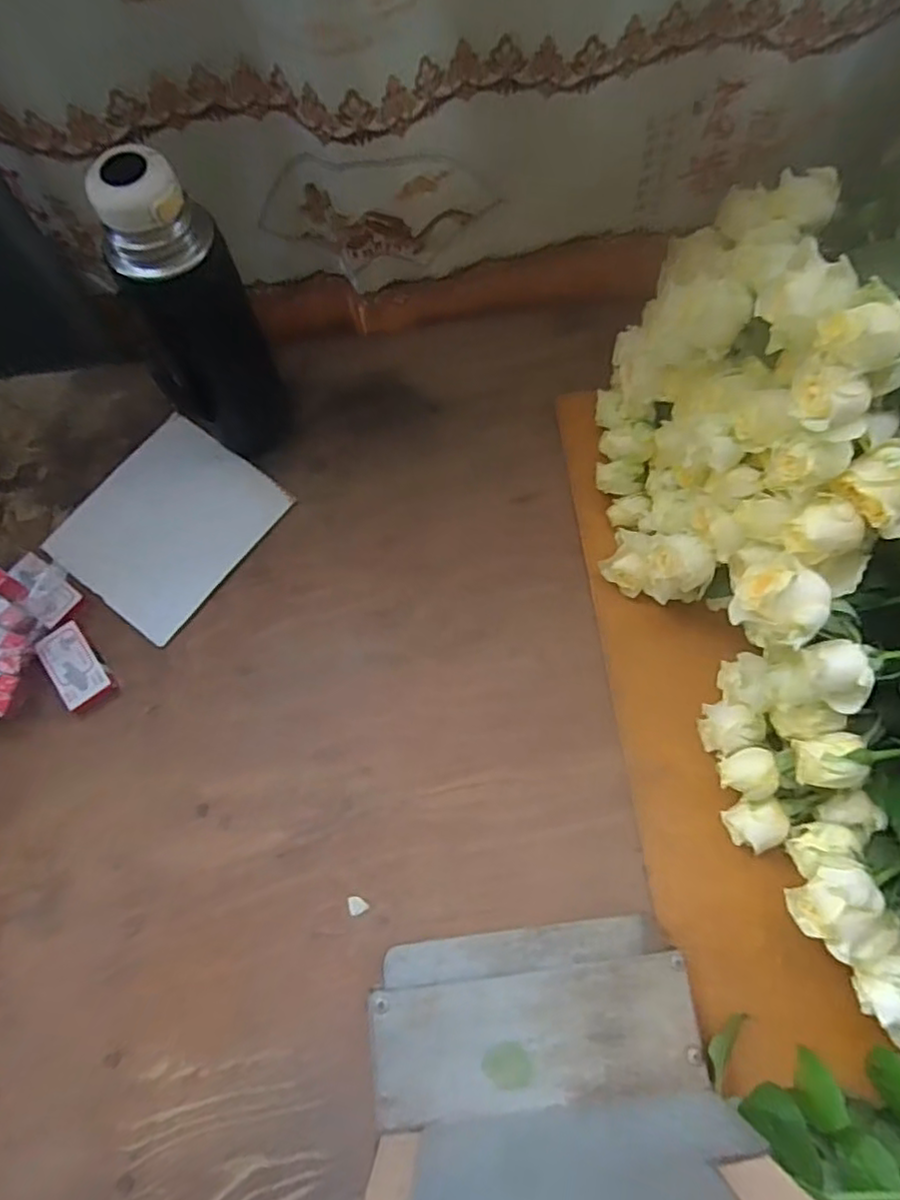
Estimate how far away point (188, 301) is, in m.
0.46
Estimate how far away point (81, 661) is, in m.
0.53
